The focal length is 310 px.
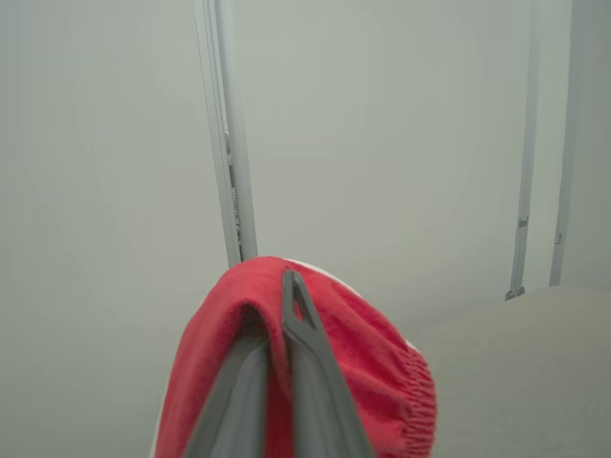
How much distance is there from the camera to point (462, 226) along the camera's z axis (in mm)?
988

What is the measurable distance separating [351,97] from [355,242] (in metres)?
0.349

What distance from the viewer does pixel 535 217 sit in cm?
104.9

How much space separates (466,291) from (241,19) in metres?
0.979

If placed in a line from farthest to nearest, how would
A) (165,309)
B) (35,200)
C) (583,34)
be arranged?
(583,34) > (165,309) > (35,200)

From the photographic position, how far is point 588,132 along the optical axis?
937 millimetres

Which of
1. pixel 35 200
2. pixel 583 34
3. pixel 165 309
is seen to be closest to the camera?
pixel 35 200

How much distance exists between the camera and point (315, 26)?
0.707 meters

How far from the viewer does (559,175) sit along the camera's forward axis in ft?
3.280

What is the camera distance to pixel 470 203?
98.6 centimetres

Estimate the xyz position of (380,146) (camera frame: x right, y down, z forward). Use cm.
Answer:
(18.4, -20.3, 82.1)

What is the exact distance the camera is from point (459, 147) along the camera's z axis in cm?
93.2

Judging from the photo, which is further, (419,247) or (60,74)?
(419,247)

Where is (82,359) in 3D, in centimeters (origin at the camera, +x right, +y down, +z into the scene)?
(-45.3, 26.4, 57.7)

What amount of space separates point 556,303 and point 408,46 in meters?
0.661

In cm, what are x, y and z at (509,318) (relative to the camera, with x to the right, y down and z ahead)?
(39.1, 17.3, 62.1)

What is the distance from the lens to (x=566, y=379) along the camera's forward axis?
1.437 ft

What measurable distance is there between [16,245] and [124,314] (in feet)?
0.751

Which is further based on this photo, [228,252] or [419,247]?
[419,247]

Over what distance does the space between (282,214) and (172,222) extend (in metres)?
0.249

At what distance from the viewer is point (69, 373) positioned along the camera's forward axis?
1.862ft

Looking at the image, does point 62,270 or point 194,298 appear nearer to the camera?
point 62,270

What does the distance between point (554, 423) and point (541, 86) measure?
0.981 m
